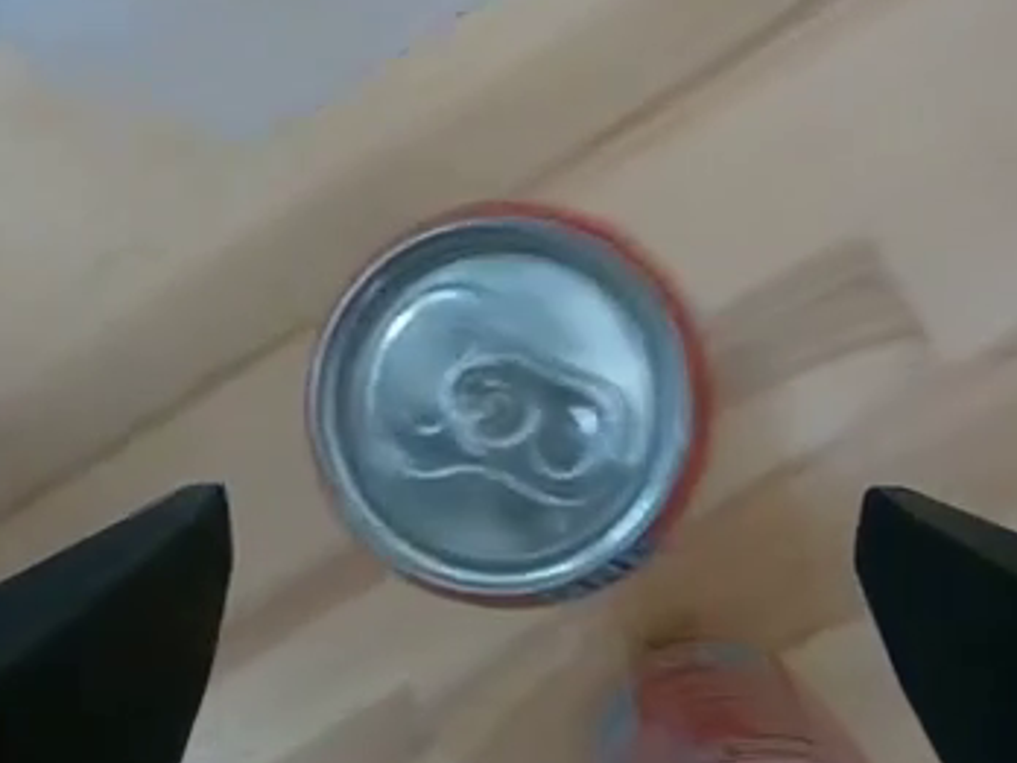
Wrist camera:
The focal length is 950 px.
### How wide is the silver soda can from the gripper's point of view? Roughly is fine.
around 2 inches

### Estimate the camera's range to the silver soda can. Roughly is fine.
around 5 inches

